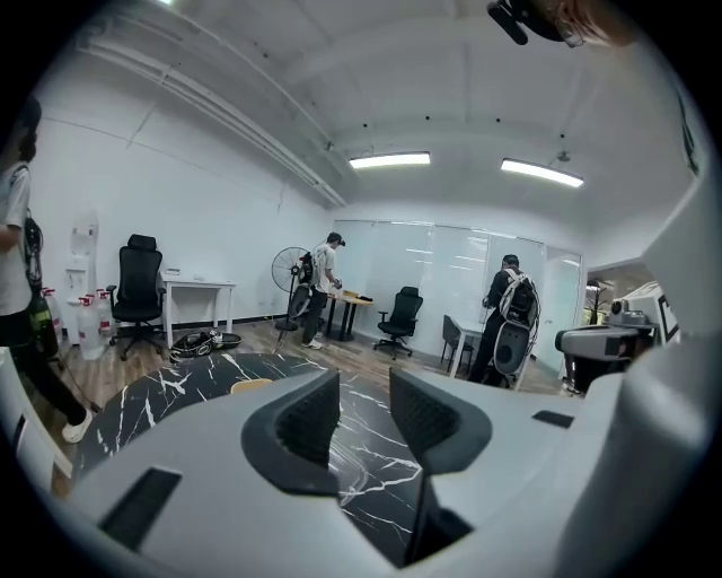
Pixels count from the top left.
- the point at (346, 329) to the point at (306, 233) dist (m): 2.17
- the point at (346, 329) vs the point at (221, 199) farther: point at (346, 329)
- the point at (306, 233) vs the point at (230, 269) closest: point at (230, 269)
